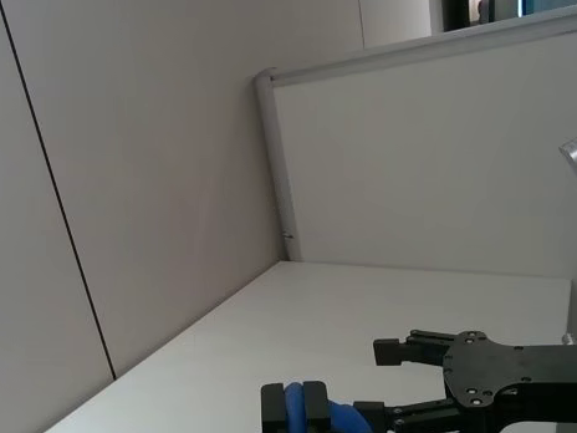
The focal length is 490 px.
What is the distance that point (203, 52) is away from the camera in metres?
0.76

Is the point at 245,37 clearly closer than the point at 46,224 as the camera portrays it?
No

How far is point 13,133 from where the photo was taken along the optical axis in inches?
20.28

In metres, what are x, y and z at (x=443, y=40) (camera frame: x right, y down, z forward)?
(0.204, -0.233, 0.662)

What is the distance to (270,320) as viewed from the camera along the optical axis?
72.8cm

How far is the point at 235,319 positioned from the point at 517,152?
18.24 inches

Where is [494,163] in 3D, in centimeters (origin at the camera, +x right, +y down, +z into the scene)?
(28.5, -7.3, 69.4)

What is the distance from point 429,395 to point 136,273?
0.40m

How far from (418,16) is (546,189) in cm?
99.7

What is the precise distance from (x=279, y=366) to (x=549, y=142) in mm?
452

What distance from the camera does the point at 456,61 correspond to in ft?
2.19

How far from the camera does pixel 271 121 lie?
840 millimetres

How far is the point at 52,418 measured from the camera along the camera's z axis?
0.55 m

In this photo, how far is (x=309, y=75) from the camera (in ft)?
2.55

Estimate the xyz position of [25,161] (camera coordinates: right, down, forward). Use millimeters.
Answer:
(-290, -61, 527)

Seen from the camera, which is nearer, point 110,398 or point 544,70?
point 110,398

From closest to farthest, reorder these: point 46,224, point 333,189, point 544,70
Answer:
point 46,224 < point 544,70 < point 333,189

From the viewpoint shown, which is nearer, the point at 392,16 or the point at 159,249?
the point at 159,249

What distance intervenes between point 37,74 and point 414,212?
0.56m

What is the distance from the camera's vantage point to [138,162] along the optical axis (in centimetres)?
65.9

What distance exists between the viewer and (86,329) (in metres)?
0.59

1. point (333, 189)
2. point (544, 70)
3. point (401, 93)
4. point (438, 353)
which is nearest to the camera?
point (438, 353)

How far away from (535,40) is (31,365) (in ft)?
2.34
